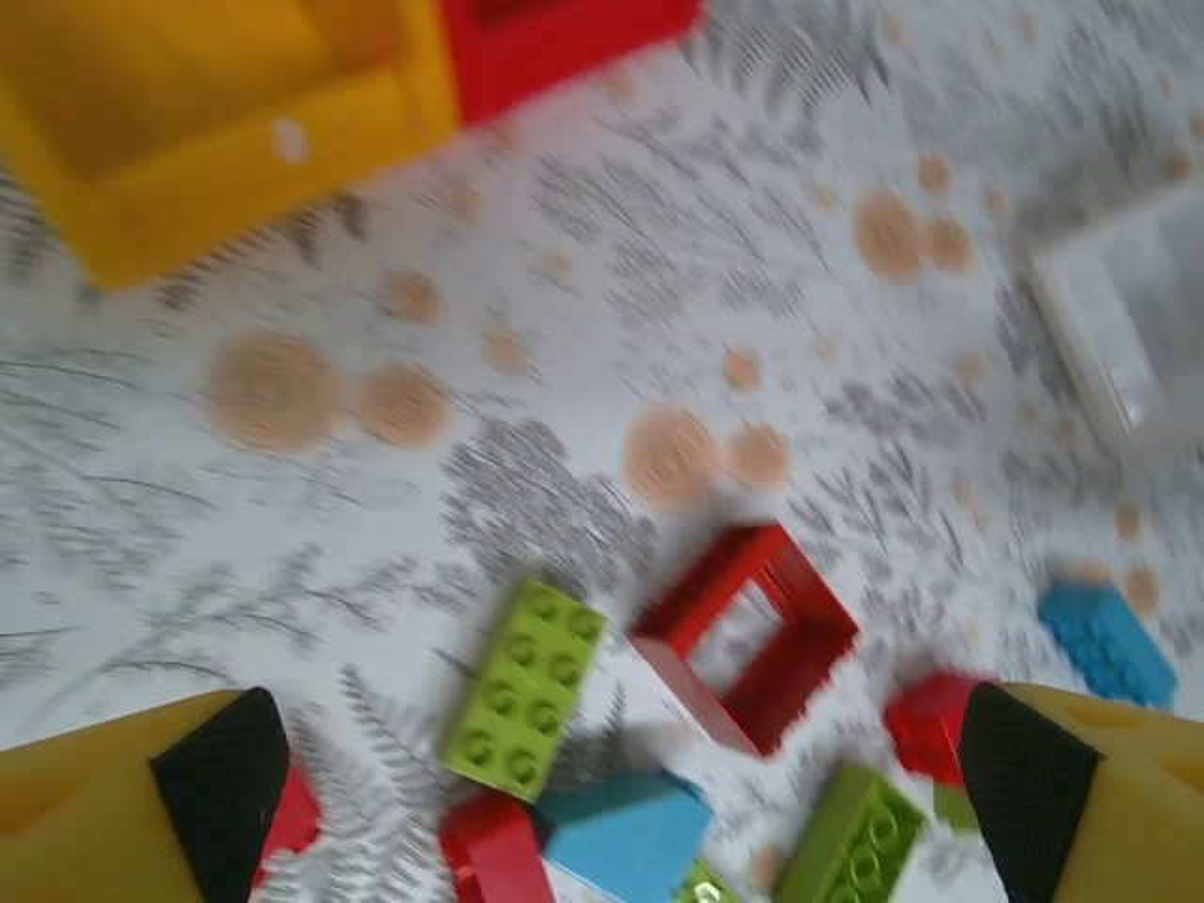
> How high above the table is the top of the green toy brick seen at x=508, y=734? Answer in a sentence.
It reaches 2.2 cm.
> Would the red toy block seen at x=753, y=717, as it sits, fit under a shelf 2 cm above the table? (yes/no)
No.
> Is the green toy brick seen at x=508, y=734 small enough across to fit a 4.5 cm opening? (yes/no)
Yes.
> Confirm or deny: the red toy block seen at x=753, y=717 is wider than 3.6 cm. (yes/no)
Yes.
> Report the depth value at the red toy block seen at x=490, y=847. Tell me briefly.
21.2 cm from the camera.
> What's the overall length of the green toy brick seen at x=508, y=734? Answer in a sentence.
It comes to about 6.3 cm.
